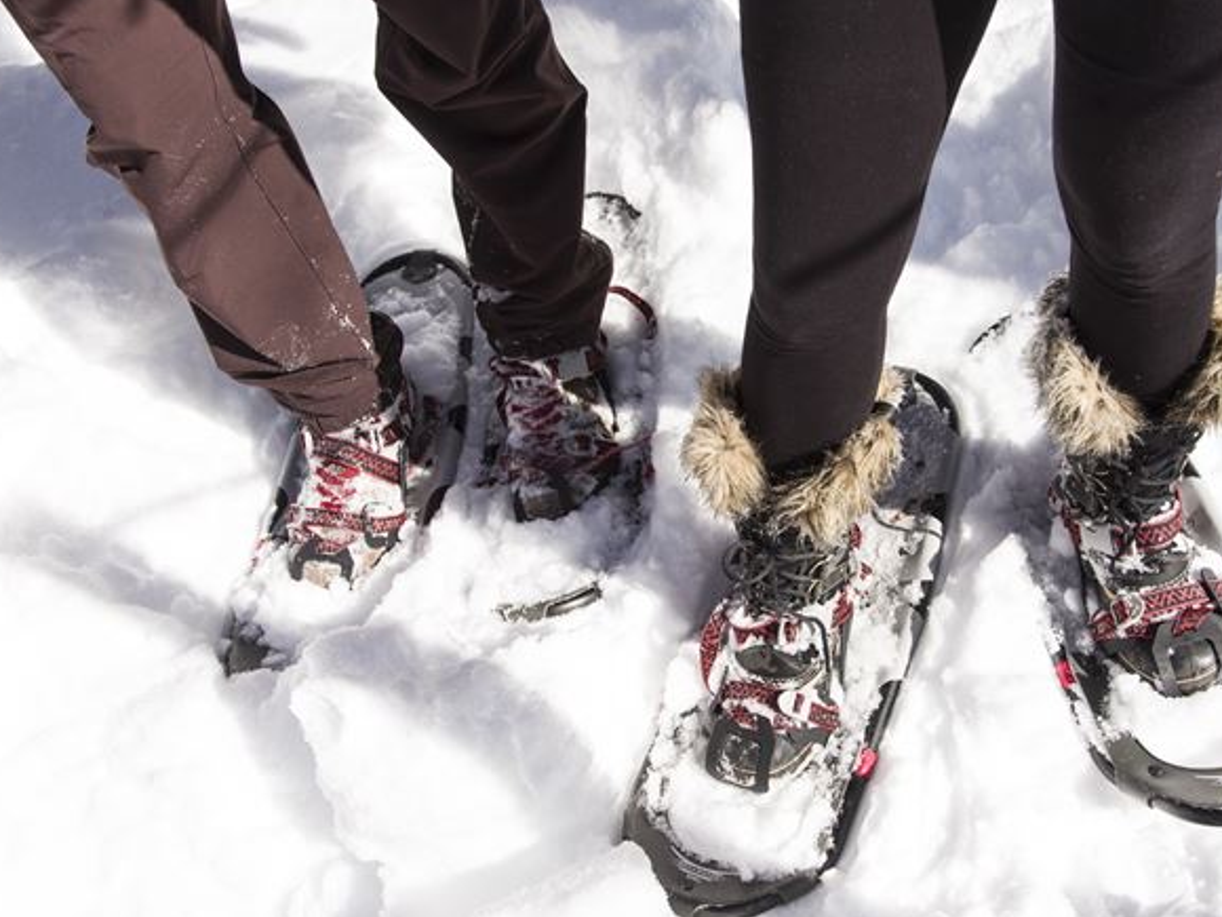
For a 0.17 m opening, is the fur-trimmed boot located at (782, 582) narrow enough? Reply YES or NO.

YES

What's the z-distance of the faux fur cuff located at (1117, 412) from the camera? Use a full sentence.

From the look of it, the faux fur cuff located at (1117, 412) is 0.909 m from the camera.

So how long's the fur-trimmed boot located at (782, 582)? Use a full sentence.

A ruler laid along the fur-trimmed boot located at (782, 582) would read about 0.311 m.

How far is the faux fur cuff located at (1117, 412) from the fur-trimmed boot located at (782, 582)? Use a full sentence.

From the faux fur cuff located at (1117, 412) to the fur-trimmed boot located at (782, 582) it is 0.267 m.

